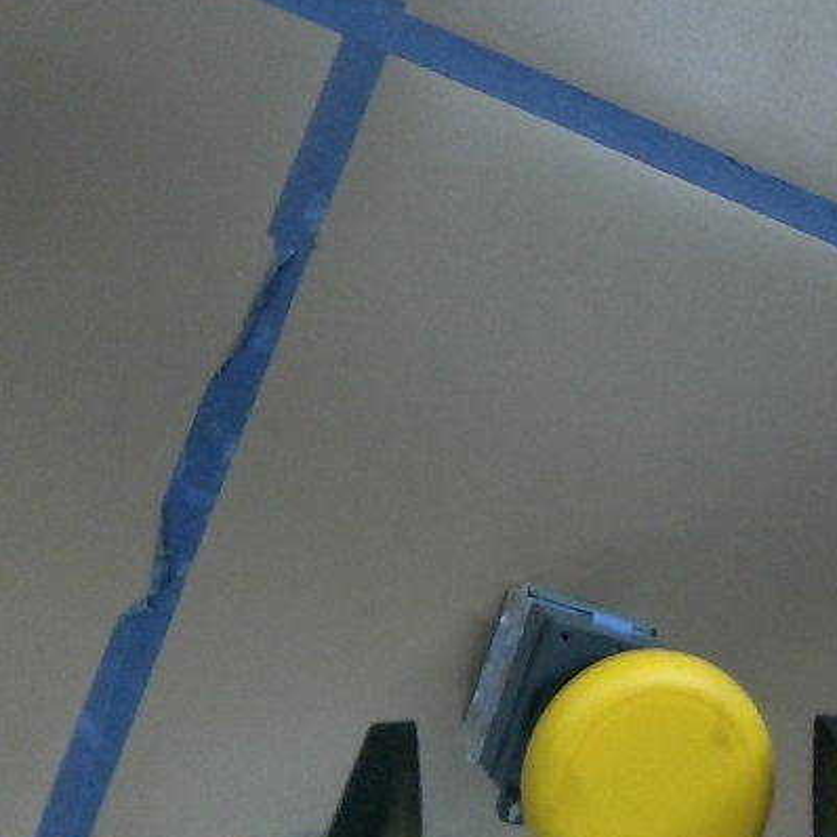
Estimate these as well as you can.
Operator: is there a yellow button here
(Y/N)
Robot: Y
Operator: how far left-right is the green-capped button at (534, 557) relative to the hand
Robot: green-capped button not found
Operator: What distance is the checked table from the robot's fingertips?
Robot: no checked table in view
